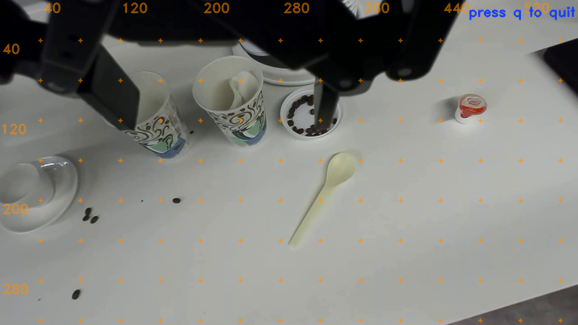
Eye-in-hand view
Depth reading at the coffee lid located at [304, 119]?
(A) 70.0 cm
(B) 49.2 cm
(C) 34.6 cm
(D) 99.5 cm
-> (B) 49.2 cm
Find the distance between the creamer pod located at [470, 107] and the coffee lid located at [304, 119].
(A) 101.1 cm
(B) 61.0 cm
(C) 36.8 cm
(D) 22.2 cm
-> (D) 22.2 cm
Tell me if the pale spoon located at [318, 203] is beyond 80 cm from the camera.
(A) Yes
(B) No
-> (B) No
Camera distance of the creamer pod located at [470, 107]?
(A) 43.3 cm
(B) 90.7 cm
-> (A) 43.3 cm
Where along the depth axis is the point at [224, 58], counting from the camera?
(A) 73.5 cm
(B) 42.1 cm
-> (B) 42.1 cm
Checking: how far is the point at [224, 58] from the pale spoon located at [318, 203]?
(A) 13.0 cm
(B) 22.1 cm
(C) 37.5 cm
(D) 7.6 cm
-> (B) 22.1 cm
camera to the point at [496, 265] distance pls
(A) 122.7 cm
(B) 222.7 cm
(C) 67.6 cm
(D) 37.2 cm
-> (D) 37.2 cm
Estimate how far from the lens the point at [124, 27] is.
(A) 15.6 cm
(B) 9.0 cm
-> (B) 9.0 cm
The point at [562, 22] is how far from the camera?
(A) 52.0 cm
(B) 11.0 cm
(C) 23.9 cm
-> (A) 52.0 cm
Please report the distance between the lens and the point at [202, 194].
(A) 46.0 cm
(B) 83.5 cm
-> (A) 46.0 cm
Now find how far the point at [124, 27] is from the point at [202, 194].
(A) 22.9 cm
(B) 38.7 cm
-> (B) 38.7 cm
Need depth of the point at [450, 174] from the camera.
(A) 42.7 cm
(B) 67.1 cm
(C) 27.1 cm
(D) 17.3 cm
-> (A) 42.7 cm
